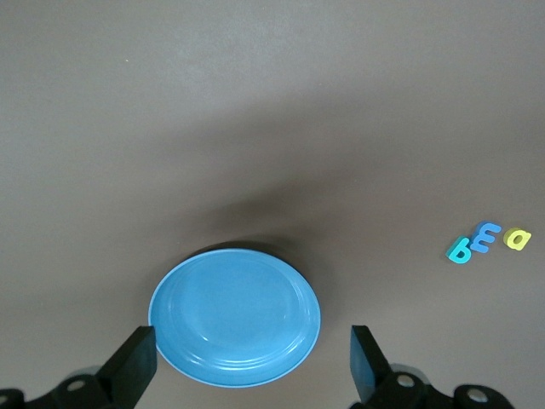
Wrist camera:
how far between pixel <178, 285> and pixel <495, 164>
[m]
0.374 m
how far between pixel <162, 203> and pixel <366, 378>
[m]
0.283 m
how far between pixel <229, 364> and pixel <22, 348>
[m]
0.256 m
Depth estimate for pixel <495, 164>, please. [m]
0.354 m
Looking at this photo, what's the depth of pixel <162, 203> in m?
0.350 m
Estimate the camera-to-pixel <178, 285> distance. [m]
0.376 m
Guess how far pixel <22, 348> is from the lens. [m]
0.405 m
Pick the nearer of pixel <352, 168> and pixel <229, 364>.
pixel <352, 168>
